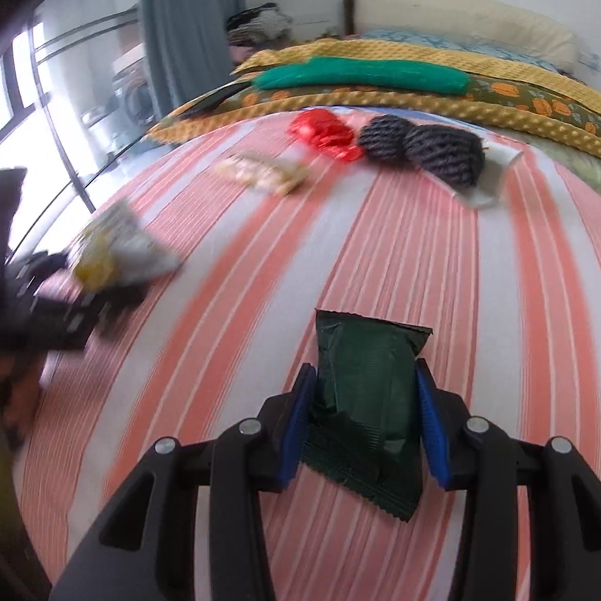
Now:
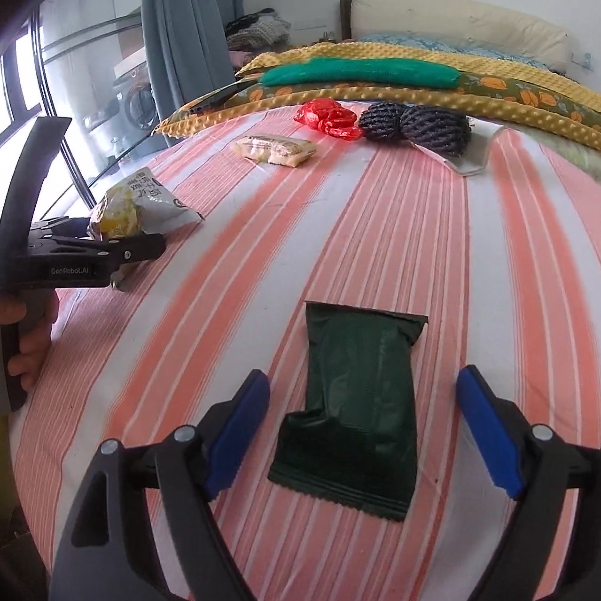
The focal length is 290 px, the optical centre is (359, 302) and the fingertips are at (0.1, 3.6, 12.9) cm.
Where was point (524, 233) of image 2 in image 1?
[536, 267]
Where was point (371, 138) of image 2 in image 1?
[372, 159]
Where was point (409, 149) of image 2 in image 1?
[414, 174]
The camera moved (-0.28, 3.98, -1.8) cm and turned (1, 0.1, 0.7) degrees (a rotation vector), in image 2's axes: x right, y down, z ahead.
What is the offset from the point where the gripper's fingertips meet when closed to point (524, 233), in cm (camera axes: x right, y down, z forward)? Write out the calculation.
Same point in image 1: (536, 267)
Lens distortion: too large to triangulate
Depth by eye ≈ 17.6 cm
Right of the camera ≈ 11.6 cm
Down from the camera ≈ -4.9 cm
From the fingertips = (right, down, depth) − fingertips = (11.6, -4.9, 17.6) − (0.1, 3.6, 12.9) = (11.5, -8.5, 4.7) cm
Is that point where the fingertips would close? no
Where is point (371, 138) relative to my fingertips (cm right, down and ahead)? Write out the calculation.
Same point in image 1: (372, 159)
Lens distortion: too large to triangulate
Depth by eye ≈ 25.5 cm
Right of the camera ≈ 1.2 cm
Down from the camera ≈ -16.3 cm
From the fingertips = (right, down, depth) − fingertips = (1.2, -16.3, 25.5) − (0.1, 3.6, 12.9) = (1.1, -19.9, 12.6) cm
Is that point where the fingertips would close? no
